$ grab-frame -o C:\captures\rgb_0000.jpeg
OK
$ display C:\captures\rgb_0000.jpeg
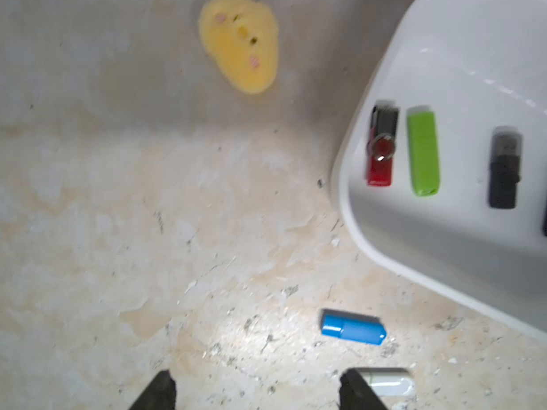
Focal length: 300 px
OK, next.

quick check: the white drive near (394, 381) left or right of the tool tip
right

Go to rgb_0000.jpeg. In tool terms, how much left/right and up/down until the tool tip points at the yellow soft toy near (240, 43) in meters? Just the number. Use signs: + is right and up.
[-0.019, 0.093]

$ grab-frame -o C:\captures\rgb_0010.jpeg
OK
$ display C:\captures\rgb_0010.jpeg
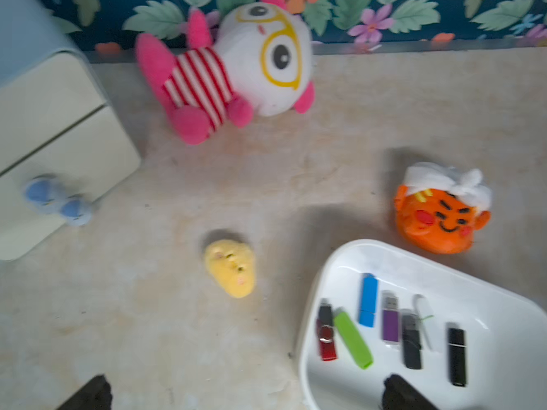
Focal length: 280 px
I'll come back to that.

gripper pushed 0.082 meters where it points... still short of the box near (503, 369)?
Yes.

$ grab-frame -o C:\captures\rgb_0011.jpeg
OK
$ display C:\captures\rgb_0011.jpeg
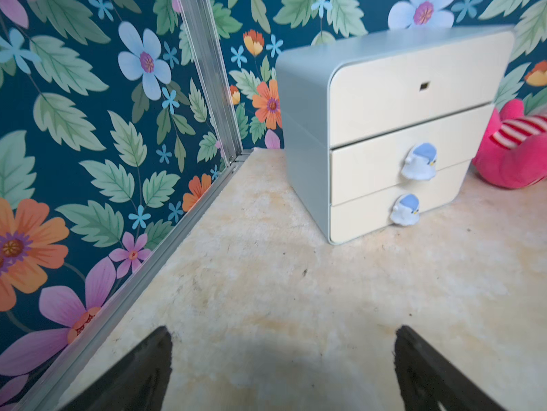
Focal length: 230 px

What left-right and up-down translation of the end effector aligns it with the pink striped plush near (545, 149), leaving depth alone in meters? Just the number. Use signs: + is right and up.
[0.264, 0.029]

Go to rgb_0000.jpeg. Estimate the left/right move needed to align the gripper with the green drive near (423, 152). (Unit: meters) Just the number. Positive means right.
0.116

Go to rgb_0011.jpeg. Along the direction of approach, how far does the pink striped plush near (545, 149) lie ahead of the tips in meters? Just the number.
0.175

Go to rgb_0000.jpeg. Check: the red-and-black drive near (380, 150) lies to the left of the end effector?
No.

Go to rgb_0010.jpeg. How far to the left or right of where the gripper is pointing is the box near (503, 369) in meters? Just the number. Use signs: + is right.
0.257

